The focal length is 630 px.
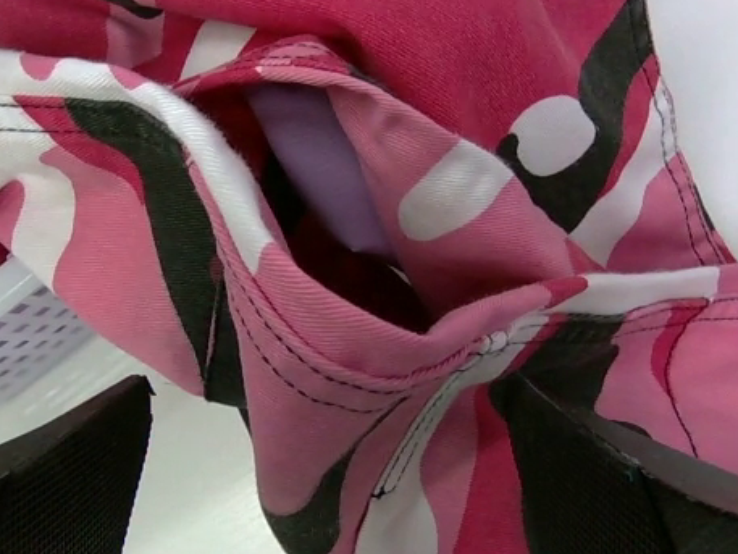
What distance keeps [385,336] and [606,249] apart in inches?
4.65

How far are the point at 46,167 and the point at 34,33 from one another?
1.57 inches

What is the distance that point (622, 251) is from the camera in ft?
0.660

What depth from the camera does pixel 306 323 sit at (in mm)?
104

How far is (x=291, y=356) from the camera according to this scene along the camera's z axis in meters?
0.107

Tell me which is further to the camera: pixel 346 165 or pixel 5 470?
pixel 346 165

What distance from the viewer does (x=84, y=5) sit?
159mm

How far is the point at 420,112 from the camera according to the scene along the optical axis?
5.63 inches

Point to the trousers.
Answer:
(354,322)

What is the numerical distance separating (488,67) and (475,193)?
0.033 m

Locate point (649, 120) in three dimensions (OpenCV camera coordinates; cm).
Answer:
(8.3, -4.6, 19.4)

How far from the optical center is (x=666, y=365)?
20.3 cm

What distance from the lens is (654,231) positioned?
204 millimetres

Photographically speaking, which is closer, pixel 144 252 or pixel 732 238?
pixel 144 252

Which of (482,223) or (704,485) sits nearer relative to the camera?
(704,485)

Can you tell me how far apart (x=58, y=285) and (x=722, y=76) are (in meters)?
0.262

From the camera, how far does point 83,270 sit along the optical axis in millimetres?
162

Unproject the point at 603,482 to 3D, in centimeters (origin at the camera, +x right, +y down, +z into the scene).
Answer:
(3.6, 3.2, 9.8)
